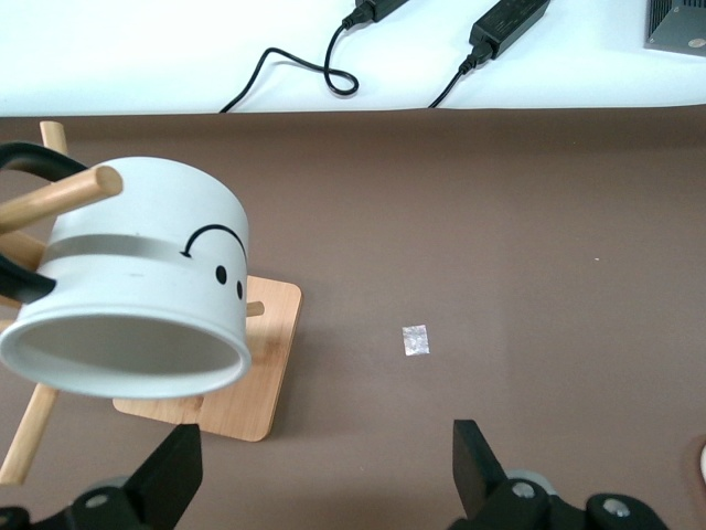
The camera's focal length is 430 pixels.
Operator: For the white cup to come early in a sideways sweep across the picture, which side should the sweep start on, right or left?
Robot: left
Operator: Measuring the white cup's sideways offset from the gripper along the camera's left-to-right axis, is it negative or positive?
Robot: negative
